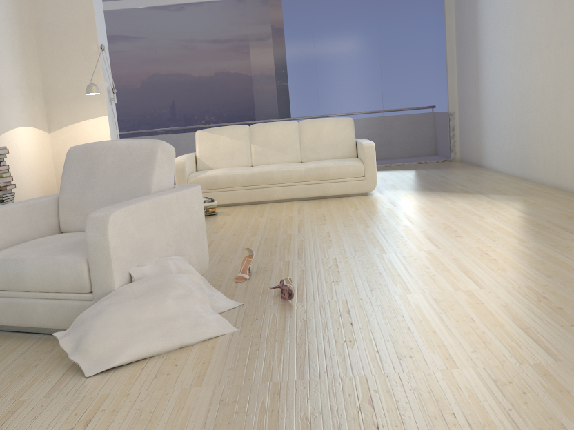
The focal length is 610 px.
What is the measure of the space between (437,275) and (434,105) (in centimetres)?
671

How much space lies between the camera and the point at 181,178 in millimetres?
6571

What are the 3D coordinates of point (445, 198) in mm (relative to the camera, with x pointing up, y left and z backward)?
(156, -1527, -5906)

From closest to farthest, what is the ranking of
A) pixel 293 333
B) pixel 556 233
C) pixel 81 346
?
pixel 81 346 < pixel 293 333 < pixel 556 233

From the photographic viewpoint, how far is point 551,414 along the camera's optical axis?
1.76 meters

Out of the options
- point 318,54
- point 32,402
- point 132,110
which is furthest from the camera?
point 132,110

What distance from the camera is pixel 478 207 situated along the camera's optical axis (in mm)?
5257

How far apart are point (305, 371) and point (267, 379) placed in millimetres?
145

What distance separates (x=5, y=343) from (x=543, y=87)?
17.8 ft

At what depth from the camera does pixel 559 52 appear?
5679 mm

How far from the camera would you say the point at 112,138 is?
7138 mm

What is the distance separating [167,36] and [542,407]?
13893mm

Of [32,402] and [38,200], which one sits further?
[38,200]

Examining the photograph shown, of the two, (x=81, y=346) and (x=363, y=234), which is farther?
(x=363, y=234)

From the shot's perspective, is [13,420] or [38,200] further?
[38,200]

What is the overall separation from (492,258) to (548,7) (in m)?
3.47

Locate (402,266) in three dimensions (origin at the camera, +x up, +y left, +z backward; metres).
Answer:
(-0.30, -0.67, -3.53)

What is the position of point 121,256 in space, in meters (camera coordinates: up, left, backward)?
(-0.18, 0.72, -2.66)

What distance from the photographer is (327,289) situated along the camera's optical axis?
3.20 m

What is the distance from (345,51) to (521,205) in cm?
499

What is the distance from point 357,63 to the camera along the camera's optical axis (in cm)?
943

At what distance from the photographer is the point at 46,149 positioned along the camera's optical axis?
6985 millimetres

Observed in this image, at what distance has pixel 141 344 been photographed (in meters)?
2.43
